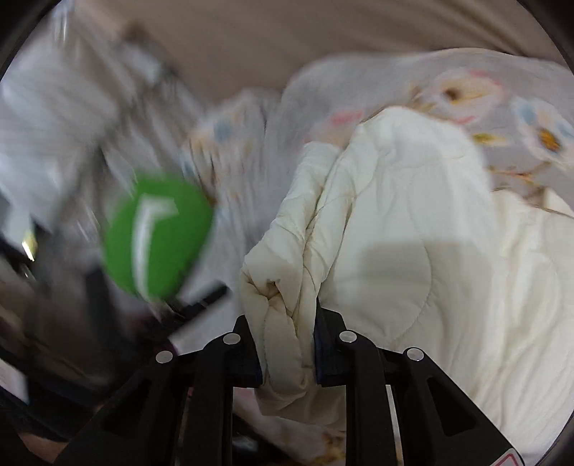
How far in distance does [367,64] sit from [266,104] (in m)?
0.384

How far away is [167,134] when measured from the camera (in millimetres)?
593

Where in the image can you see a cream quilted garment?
(412, 251)

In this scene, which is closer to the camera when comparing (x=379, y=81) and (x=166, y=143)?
(x=379, y=81)

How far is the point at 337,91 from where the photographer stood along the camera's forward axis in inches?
18.22

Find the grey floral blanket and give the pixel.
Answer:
[466,82]

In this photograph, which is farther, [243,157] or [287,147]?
[243,157]

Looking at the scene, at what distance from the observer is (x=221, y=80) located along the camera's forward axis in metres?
0.589

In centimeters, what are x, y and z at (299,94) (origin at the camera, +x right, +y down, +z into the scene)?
(3.3, -42.2, 54.1)

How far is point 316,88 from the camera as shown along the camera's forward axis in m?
0.498

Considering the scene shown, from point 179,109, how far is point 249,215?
1.566ft

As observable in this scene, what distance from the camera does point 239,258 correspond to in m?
0.471

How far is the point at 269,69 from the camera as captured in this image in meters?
0.537

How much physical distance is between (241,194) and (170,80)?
19.73 inches

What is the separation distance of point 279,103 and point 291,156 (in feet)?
0.877

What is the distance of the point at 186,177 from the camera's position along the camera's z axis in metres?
0.626

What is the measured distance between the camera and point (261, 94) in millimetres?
652

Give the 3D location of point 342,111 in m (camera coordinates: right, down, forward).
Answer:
(0.128, -0.307, 0.455)

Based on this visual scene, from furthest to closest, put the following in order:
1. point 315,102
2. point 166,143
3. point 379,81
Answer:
point 166,143 → point 315,102 → point 379,81
